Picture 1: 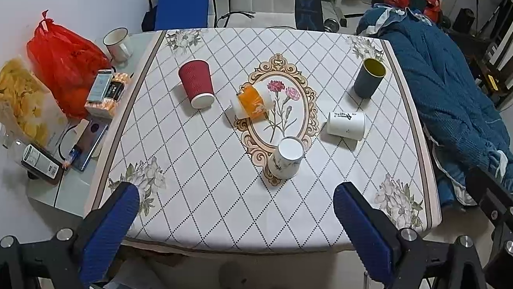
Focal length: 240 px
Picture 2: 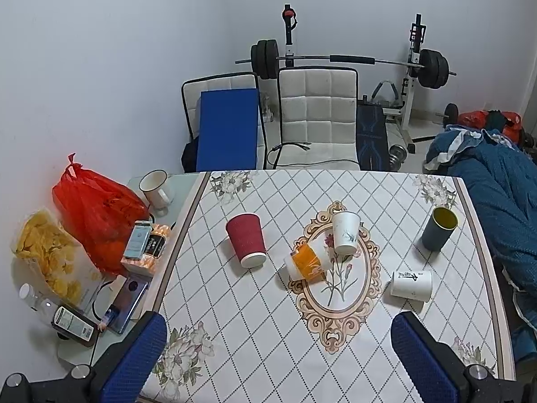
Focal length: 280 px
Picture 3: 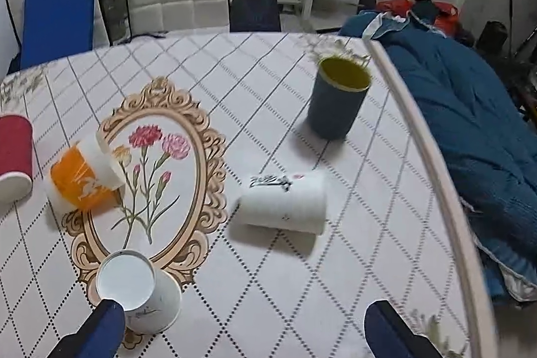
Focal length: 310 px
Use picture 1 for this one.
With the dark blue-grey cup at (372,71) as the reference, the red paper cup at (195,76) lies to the left in the picture.
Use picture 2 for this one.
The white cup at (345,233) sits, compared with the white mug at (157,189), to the right in the photo.
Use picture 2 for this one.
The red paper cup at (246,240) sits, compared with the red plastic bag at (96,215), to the right in the photo.
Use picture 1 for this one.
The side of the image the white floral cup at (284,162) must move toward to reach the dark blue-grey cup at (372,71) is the right.
